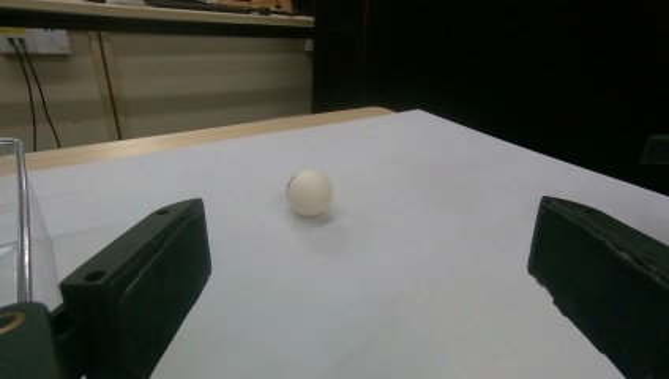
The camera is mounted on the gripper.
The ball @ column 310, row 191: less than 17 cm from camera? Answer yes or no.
no
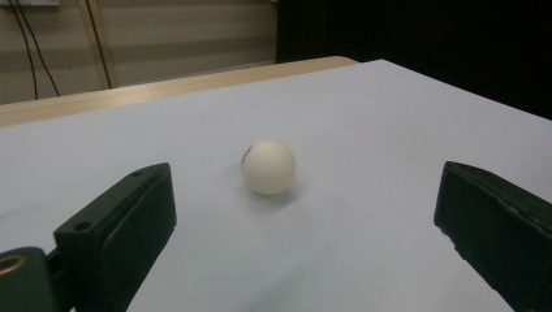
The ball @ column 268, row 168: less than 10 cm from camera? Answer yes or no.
no
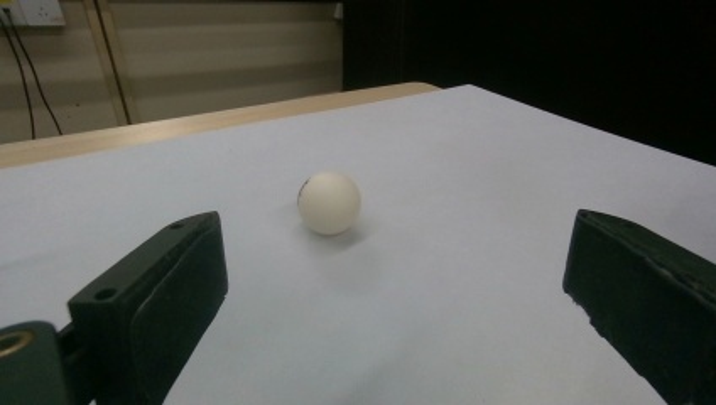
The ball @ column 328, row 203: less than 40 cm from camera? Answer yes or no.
yes
